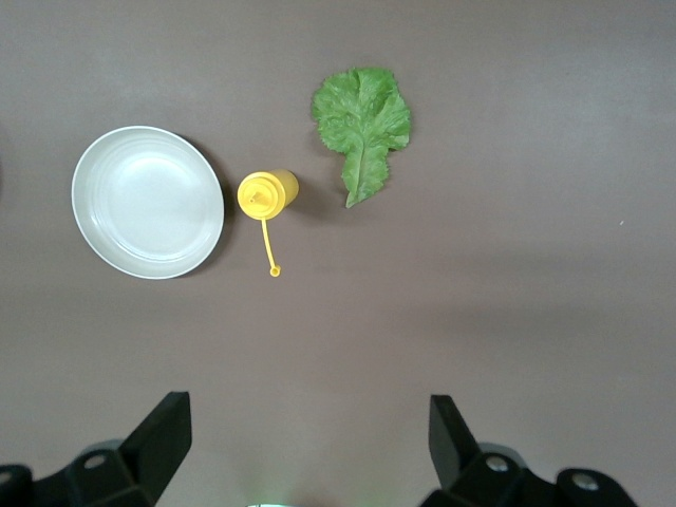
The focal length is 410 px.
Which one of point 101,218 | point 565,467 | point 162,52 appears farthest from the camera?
point 565,467

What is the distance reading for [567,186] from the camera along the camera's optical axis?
0.53 m

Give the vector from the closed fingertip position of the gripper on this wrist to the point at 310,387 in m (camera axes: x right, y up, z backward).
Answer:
(-0.035, -0.135, -0.440)

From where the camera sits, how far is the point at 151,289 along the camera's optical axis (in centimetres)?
57.4

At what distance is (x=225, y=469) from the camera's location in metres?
0.64

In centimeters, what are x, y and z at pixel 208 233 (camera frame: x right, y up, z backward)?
(-17.5, 2.8, -53.8)

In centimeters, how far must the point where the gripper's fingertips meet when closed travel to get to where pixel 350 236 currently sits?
39.5

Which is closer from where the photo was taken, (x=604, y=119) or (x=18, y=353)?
(x=604, y=119)

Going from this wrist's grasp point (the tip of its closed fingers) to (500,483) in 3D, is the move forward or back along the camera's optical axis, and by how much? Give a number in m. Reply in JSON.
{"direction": "back", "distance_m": 0.067}

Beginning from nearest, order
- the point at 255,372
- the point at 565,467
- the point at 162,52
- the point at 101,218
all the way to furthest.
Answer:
the point at 162,52 → the point at 101,218 → the point at 255,372 → the point at 565,467

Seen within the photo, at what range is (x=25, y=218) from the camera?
55.5cm

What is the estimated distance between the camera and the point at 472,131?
513 millimetres

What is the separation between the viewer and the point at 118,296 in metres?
0.58

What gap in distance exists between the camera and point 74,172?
1.766 feet

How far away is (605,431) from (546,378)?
0.433ft

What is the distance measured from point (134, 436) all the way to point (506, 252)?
0.52 metres

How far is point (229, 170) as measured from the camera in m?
0.53

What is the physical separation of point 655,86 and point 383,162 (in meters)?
0.34

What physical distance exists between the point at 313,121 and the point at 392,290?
0.25 m

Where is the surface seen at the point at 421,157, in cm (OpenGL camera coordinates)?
(10.3, 12.5, -52.3)

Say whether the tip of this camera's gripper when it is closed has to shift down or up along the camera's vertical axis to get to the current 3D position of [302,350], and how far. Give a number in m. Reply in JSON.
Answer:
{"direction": "down", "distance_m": 0.077}

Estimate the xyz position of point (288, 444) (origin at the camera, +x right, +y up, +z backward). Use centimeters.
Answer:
(-8.1, -29.2, -62.9)

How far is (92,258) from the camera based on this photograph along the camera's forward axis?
22.28 inches

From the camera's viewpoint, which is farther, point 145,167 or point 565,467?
point 565,467

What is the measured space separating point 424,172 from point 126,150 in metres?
0.38

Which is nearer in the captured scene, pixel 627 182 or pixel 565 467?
pixel 627 182

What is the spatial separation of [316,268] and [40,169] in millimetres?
390
